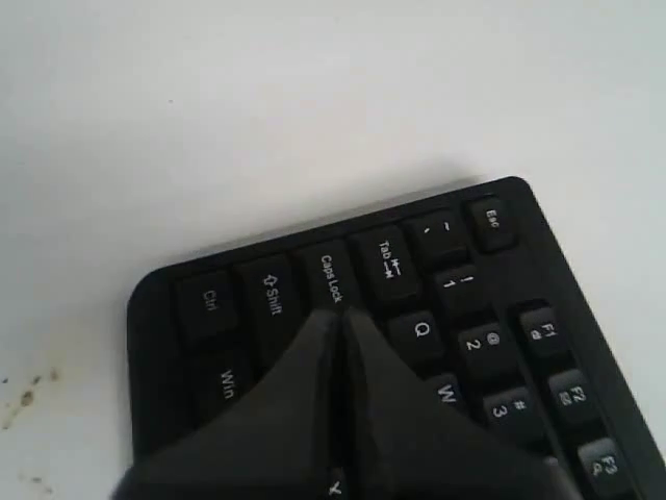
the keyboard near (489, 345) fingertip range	5.7 cm
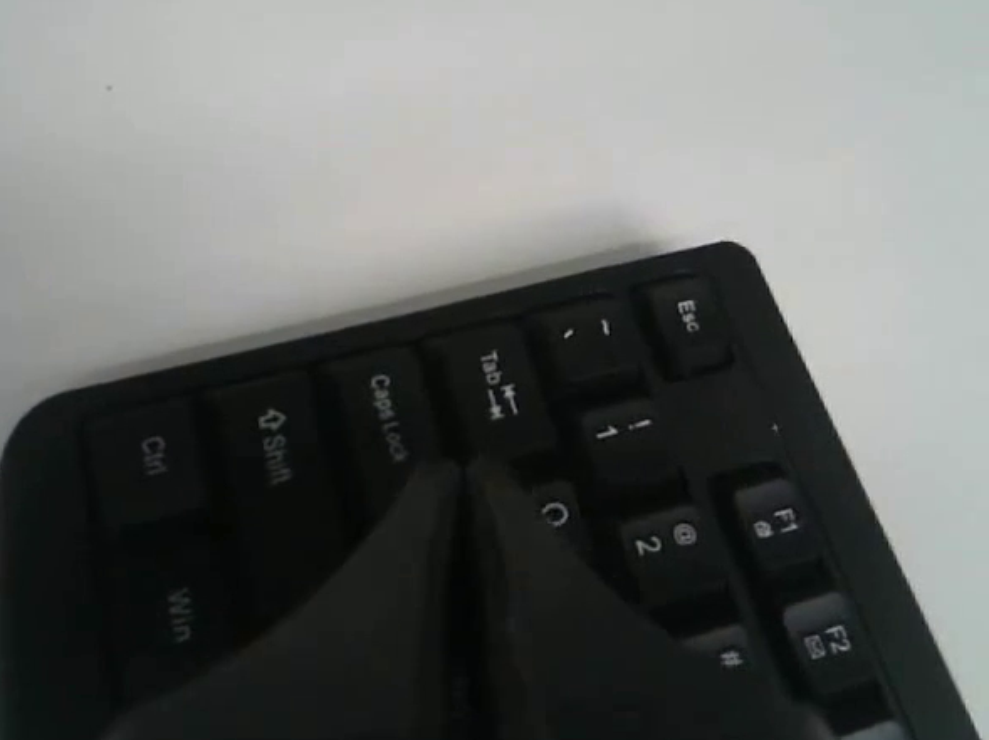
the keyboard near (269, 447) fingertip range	3.7 cm
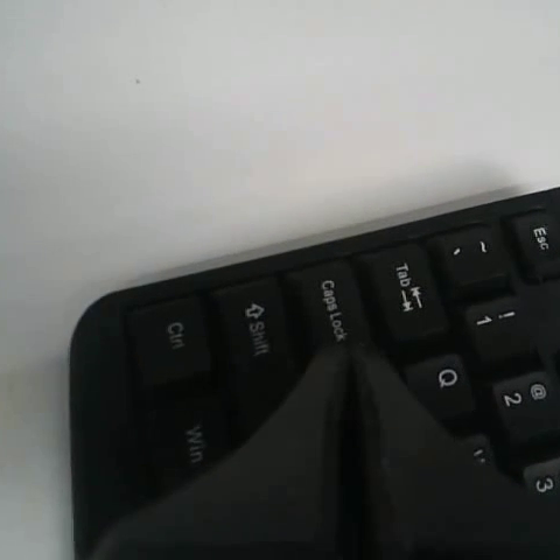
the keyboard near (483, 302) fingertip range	4.6 cm
